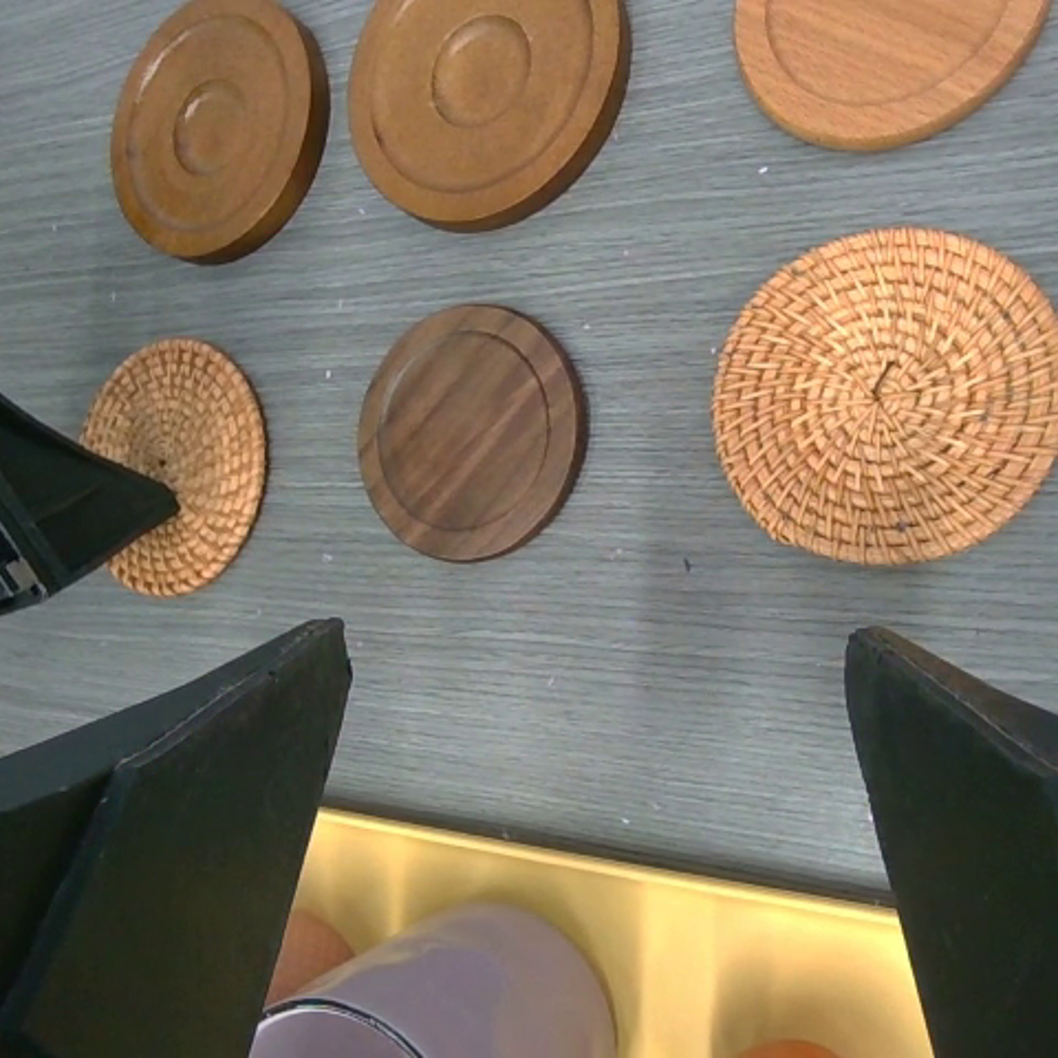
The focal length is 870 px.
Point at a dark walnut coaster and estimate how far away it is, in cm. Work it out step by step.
Location: (472, 428)
Edges: (415, 548), (529, 319)
Size in pixels = √((529 - 415)² + (548 - 319)²) = 256 px
True size ≈ 8.8 cm
Depth = focal length × true size / size in pixels = 870 × 8.8 / 256 = 29.9 cm
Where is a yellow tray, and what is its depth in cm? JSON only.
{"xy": [717, 968], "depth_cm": 26.0}
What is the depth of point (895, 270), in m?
0.25
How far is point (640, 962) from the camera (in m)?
0.27
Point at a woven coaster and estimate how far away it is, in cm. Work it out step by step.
Location: (893, 380)
Edges: (892, 230), (892, 563)
Size in pixels = 563 - 230 = 333 px
True size ≈ 9.5 cm
Depth = focal length × true size / size in pixels = 870 × 9.5 / 333 = 24.8 cm
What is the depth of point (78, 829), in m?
0.08
